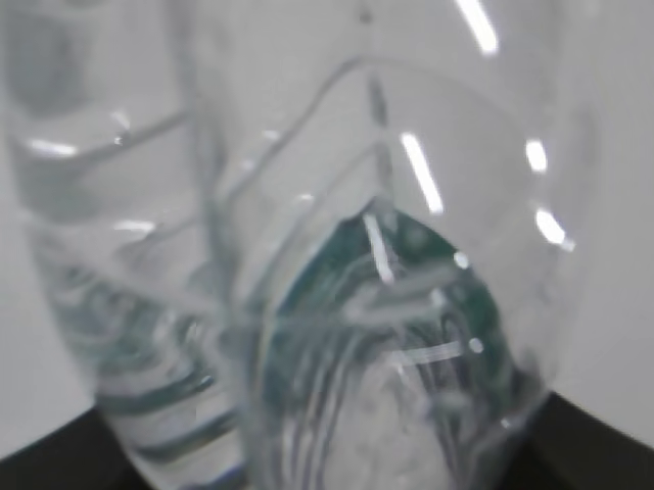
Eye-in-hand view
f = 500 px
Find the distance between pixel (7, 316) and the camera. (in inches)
11.7 in
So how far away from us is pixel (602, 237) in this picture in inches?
11.7 in
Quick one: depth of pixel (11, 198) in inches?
11.6 in
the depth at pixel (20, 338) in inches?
11.9 in
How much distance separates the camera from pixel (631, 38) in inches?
12.4 in
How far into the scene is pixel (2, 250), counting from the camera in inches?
11.5 in
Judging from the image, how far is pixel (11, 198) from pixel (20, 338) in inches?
3.3 in
